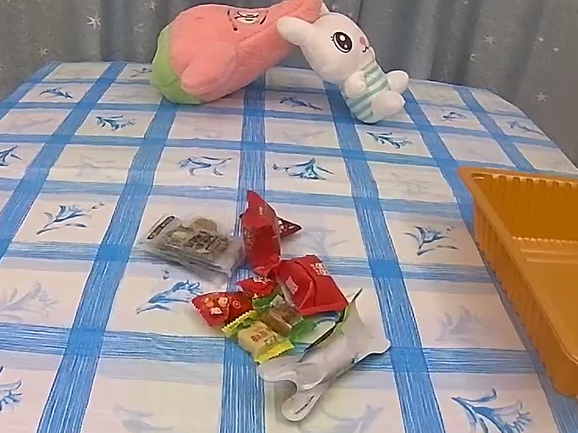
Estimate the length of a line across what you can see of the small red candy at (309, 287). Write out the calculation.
Real span ≈ 5.0 cm
Edges: (292, 259), (325, 312)
Span in pixels = √((325 − 292)² + (312 − 259)²) = 62 px
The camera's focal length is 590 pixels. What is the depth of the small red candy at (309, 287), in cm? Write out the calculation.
Distance from the camera = focal length × real span / span in pixels = 590 × 5.0 / 62 = 47.6 cm
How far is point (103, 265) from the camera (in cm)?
47.9
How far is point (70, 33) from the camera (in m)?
0.897
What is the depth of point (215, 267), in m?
0.470
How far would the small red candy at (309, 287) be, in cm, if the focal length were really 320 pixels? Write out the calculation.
Distance from the camera = focal length × real span / span in pixels = 320 × 5.0 / 62 = 25.8 cm
